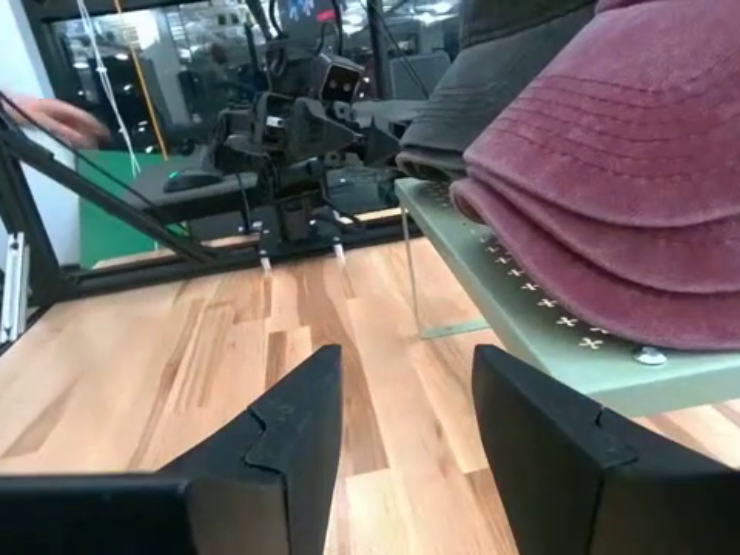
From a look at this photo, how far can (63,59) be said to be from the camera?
3.085 m

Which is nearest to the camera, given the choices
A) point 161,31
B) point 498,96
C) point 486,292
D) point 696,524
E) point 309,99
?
point 696,524

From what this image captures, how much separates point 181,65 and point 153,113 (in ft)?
1.217

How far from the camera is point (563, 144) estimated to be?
162 millimetres

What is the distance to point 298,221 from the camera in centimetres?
73.4

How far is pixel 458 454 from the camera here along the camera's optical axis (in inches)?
13.22

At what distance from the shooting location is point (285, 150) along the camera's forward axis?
543 mm

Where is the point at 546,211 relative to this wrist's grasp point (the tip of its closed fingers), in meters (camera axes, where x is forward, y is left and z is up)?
(0.048, -0.045, 0.039)

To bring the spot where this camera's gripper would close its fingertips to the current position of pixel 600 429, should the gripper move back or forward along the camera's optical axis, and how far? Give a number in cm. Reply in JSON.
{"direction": "back", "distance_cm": 4.2}

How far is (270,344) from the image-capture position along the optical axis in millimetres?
513

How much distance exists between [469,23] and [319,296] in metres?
0.366

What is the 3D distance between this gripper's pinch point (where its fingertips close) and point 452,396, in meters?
0.299

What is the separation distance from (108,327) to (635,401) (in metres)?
0.613

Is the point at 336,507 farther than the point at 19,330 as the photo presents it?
No

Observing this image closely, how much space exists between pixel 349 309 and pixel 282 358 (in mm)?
111

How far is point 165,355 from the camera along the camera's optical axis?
1.703ft

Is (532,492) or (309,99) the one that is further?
(309,99)

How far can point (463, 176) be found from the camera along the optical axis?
290mm

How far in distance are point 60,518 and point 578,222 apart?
14.8 centimetres

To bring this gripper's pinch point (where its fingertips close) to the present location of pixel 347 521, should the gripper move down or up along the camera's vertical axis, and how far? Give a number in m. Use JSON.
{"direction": "down", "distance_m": 0.127}

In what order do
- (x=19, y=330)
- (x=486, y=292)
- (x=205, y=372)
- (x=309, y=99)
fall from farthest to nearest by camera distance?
(x=19, y=330)
(x=309, y=99)
(x=205, y=372)
(x=486, y=292)

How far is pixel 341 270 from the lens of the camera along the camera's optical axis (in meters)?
0.675

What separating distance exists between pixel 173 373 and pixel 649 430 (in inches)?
18.92

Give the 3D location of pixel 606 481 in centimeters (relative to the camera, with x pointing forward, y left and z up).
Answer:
(5.8, -2.7, -2.4)

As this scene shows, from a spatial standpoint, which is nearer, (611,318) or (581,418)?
(581,418)

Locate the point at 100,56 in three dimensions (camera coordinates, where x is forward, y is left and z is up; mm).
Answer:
(3145, 1710, 1406)

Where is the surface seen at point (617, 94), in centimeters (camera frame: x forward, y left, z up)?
(16.1, -8.0, 5.9)
